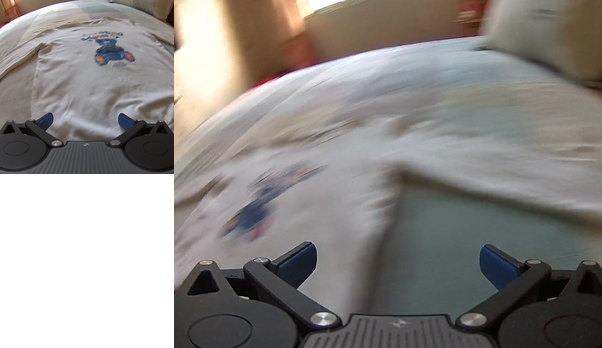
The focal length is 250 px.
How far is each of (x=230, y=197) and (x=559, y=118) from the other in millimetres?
589

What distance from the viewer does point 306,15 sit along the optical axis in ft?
7.513

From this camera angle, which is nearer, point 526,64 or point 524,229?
point 524,229

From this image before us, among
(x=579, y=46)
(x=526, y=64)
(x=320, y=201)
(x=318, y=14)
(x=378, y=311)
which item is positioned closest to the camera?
(x=378, y=311)

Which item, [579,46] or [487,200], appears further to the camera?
[579,46]

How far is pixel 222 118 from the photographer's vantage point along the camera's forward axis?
109.7cm

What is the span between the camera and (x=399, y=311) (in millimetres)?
179

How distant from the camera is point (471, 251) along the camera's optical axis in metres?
0.207

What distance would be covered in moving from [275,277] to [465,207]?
21.1 cm

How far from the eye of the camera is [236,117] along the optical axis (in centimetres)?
96.6

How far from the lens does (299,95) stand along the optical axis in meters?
0.880

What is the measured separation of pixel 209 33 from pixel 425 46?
2.126 metres

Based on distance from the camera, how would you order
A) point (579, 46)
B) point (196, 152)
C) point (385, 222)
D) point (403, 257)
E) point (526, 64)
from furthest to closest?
1. point (196, 152)
2. point (526, 64)
3. point (579, 46)
4. point (385, 222)
5. point (403, 257)

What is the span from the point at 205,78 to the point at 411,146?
2367 mm

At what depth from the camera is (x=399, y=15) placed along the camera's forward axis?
7.062 ft

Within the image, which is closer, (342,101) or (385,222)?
(385,222)

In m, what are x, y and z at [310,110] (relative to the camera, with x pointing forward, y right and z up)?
(0.664, -0.216, 0.175)

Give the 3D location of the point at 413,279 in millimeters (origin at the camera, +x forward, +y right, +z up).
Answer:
(201, 21, -89)

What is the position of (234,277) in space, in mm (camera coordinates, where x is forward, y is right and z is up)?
(76, -58, -38)

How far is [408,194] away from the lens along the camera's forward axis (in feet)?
0.946

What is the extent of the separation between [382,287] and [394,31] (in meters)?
2.564

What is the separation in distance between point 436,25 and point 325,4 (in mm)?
1275

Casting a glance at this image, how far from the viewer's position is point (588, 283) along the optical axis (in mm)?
64
